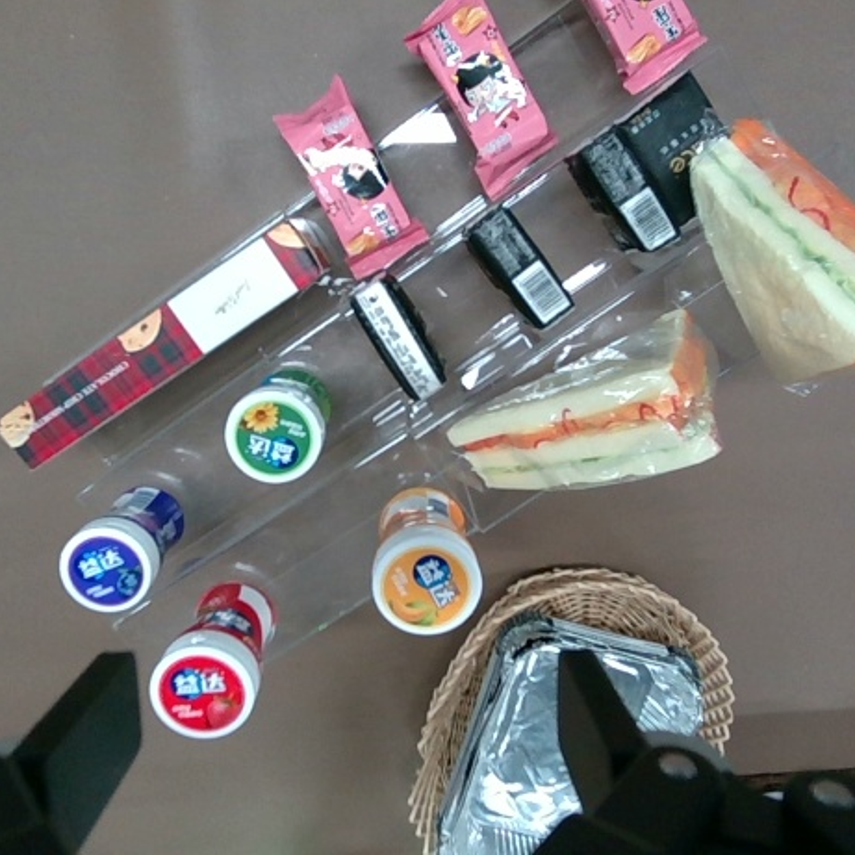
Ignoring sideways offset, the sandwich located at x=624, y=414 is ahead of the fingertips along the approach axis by 18.2 cm.
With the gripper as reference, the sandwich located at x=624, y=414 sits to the right.
